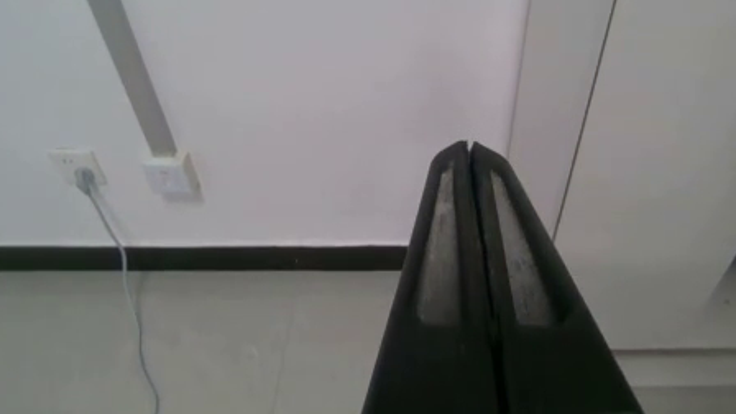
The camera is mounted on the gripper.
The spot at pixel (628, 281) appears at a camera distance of 62.6 centimetres.
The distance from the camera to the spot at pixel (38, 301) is 99.0 centimetres.
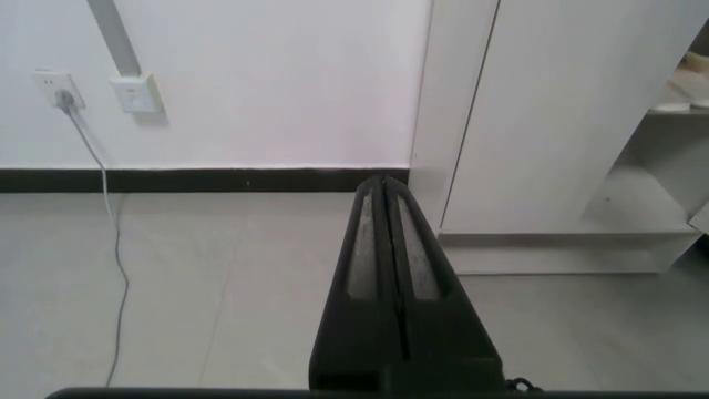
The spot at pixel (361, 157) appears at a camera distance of 76.1 centimetres.
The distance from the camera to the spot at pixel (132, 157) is 73.7 centimetres.
